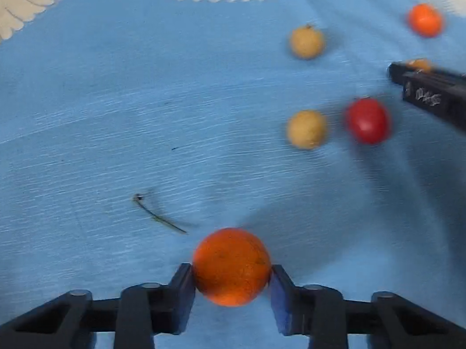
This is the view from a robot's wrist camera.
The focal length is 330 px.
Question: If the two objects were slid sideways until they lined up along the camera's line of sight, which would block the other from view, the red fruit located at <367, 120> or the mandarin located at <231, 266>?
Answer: the mandarin

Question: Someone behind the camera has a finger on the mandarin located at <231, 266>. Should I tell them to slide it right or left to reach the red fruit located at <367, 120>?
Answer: right

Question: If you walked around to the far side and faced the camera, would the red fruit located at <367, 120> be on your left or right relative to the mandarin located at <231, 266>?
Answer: left

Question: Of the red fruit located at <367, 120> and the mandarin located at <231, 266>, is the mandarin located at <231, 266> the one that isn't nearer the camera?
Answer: no

